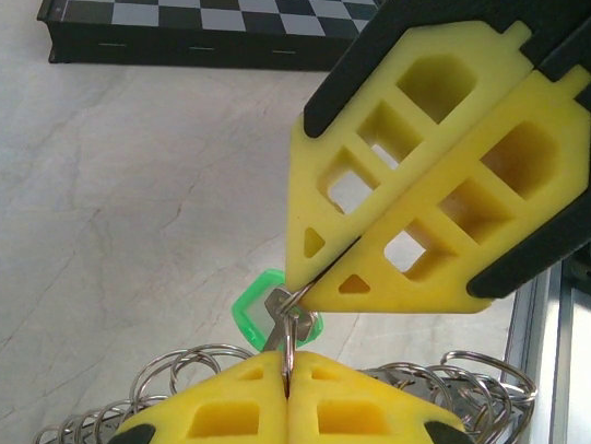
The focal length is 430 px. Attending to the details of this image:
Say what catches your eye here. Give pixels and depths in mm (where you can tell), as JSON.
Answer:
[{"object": "keyring", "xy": [173, 371]}, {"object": "green-headed key", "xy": [256, 313], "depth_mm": 114}]

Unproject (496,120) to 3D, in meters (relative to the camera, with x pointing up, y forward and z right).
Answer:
(0.016, 0.069, 0.032)

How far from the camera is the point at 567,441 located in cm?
24.8

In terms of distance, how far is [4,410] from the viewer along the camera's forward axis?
0.205 meters

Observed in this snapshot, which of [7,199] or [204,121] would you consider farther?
[204,121]

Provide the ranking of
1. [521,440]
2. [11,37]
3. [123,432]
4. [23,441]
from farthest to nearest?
[11,37] > [521,440] > [23,441] > [123,432]

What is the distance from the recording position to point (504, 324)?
0.292 m

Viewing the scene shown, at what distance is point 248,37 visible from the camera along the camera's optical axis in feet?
1.316

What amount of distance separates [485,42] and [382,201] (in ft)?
0.100

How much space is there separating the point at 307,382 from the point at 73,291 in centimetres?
21.9

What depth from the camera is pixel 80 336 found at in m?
0.234

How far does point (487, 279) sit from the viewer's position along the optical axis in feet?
0.249

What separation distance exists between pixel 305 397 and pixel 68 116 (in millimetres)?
348

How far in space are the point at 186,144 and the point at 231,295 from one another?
0.467ft

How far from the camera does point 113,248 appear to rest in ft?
0.896

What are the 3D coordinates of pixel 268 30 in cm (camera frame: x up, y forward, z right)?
(18.4, 40.7, -2.6)

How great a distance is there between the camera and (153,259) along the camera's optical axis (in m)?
0.273

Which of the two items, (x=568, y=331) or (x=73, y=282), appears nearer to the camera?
(x=73, y=282)
